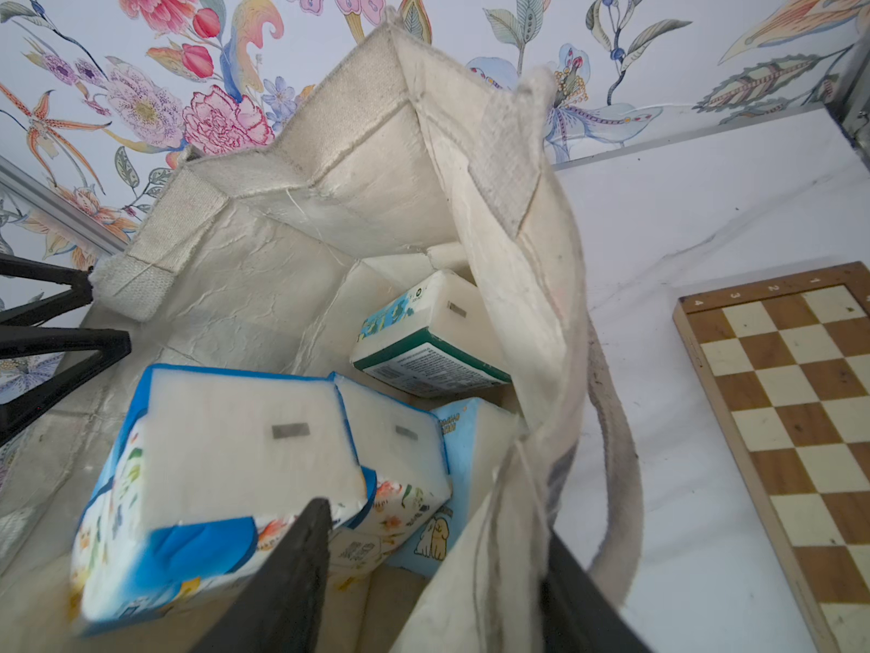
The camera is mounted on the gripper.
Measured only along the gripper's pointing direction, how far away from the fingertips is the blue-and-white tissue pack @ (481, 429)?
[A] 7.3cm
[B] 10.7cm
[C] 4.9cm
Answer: B
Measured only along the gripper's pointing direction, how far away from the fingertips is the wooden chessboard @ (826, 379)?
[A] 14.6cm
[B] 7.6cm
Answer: A
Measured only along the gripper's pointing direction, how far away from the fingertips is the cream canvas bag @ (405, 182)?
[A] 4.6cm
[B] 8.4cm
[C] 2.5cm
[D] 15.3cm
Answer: D
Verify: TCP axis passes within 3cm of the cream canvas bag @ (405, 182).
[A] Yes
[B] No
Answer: B
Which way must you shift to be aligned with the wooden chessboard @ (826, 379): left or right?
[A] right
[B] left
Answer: A
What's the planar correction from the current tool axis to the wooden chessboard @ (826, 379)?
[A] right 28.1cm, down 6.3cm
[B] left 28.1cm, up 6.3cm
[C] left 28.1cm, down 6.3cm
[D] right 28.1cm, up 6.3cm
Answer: A
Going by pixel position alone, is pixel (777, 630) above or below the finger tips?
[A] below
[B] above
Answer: A
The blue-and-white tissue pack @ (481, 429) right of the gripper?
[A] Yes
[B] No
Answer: A
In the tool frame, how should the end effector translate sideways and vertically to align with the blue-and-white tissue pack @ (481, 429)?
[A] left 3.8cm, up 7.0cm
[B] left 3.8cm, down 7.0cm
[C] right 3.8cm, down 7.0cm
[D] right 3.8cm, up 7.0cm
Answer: C
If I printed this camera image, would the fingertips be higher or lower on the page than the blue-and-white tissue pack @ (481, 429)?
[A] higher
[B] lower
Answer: B
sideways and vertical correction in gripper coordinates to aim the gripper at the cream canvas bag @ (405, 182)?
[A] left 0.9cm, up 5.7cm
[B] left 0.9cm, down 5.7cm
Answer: A
